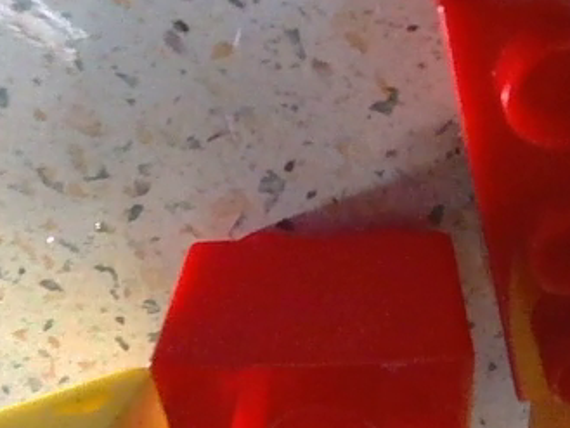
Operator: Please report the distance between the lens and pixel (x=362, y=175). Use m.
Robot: 0.082 metres from the camera.
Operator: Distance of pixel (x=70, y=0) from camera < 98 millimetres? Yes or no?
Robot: yes
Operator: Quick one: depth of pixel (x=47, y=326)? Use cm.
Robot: Maybe 10.2 centimetres.
